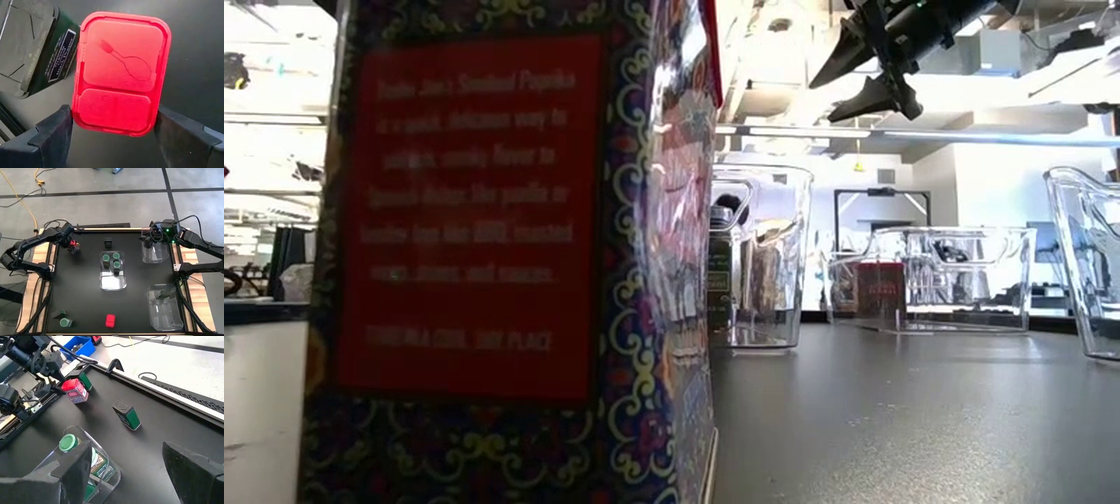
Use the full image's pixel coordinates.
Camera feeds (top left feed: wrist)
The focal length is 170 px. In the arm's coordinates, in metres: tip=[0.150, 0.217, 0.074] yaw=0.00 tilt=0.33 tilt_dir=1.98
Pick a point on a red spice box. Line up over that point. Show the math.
Red spice box: pixel (121, 71)
Spot straight below the gripper: (112, 113)
Gap right in the image ≈ 0.005 m
Gap up in the image ≈ 0.026 m
Image right, in the arm's axes = (cos(yaw), sin(yaw)) = (cos(0.00), sin(0.00)) = (1.000, 0.000)
Image up, in the arm's axes = (-sin(yaw), cos(yaw)) = (0.000, 1.000)
Move = gap right · image right + gap up · image up = 0.005 · (1.000, 0.000) + 0.026 · (0.000, 1.000) = (0.005, 0.026) m
Goal = tip + move = (0.150, 0.217) + (0.005, 0.026) = (0.155, 0.243) m
Distance to move = √(0.005² + 0.026²) = 0.026 m
Already lined up (within 0.02 m)? 0.026 ≥ 0.02, so no
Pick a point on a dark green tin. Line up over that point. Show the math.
Dark green tin: pixel (27, 46)
Spot straight below the gripper: (112, 113)
Gap right in the image ≈ -0.049 m
Gap up in the image ≈ 0.041 m
Image right, in the arm's axes = (cos(yaw), sin(yaw)) = (cos(0.00), sin(0.00)) = (1.000, 0.000)
Image up, in the arm's axes = (-sin(yaw), cos(yaw)) = (0.000, 1.000)
Move = gap right · image right + gap up · image up = -0.049 · (1.000, 0.000) + 0.041 · (0.000, 1.000) = (-0.049, 0.041) m
Goal = tip + move = (0.150, 0.217) + (-0.049, 0.041) = (0.101, 0.258) m
Distance to move = √((-0.049)² + 0.041²) = 0.064 m
Already lined up (within 0.02 m)? 0.064 ≥ 0.02, so no
